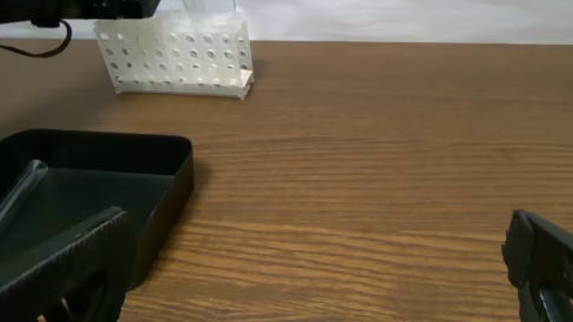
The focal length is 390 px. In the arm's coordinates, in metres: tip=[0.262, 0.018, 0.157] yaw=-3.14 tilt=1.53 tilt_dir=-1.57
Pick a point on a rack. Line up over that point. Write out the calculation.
Rack: at (180, 52)
Where the gripper would land: below the image
Error right in the image: about -0.176 m
Error up in the image: about 0.359 m
Image right, in the arm's axes = (cos(yaw), sin(yaw)) = (cos(-3.14), sin(-3.14)) = (-1.000, -0.002)
Image up, in the arm's axes = (-sin(yaw), cos(yaw)) = (0.002, -1.000)
Move = error right * image right + error up * image up = -0.176 * (-1.000, -0.002) + 0.359 * (0.002, -1.000) = (0.177, -0.359) m
New position = tip + move = (0.262, 0.018) + (0.177, -0.359) = (0.439, -0.341) m
Length of the move = sqrt(0.177^2 + (-0.359)^2) = 0.400 m
Lined up to begin with (within 0.02 m)? 0.400 >= 0.02, so no
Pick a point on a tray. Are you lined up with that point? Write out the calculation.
Tray: at (62, 192)
Where the gripper would land: below the image
Error right in the image: about -0.244 m
Error up in the image: about 0.189 m
Image right, in the arm's axes = (cos(yaw), sin(yaw)) = (cos(-3.14), sin(-3.14)) = (-1.000, -0.002)
Image up, in the arm's axes = (-sin(yaw), cos(yaw)) = (0.002, -1.000)
Move = error right * image right + error up * image up = -0.244 * (-1.000, -0.002) + 0.189 * (0.002, -1.000) = (0.244, -0.189) m
New position = tip + move = (0.262, 0.018) + (0.244, -0.189) = (0.506, -0.171) m
Length of the move = sqrt(0.244^2 + (-0.189)^2) = 0.309 m
Lined up (within 0.02 m)? 0.309 >= 0.02, so no
